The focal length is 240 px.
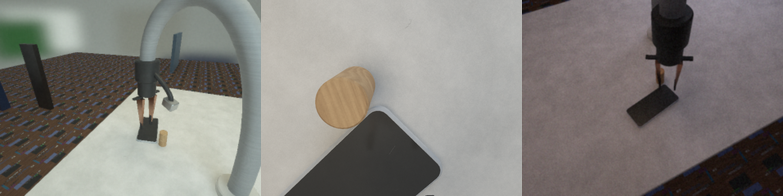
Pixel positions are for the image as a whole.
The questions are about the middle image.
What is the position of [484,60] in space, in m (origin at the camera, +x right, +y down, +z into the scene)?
(0.065, -0.026, 0.169)

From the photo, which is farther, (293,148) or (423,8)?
(293,148)

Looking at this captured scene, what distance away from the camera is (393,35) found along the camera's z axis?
0.542ft

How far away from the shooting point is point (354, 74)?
135mm

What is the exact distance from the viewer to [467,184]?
192mm

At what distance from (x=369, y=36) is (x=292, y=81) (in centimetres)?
6.4

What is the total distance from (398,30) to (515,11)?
80mm

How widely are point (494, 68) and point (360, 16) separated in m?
0.10

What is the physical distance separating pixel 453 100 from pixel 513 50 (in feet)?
0.18

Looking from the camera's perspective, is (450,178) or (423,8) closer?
(423,8)

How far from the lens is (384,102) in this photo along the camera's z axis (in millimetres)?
176

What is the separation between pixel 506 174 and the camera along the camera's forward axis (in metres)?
0.19

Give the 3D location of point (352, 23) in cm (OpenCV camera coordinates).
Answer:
(-2.6, -5.1, 16.3)

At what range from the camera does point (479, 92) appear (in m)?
0.17

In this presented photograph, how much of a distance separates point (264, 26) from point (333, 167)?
11.1 cm

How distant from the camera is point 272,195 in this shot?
0.20 m

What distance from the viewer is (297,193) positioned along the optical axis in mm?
185

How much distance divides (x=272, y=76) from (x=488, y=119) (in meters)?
0.16

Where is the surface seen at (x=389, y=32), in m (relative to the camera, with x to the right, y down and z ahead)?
(-0.001, -0.045, 0.165)

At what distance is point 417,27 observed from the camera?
16.4 cm
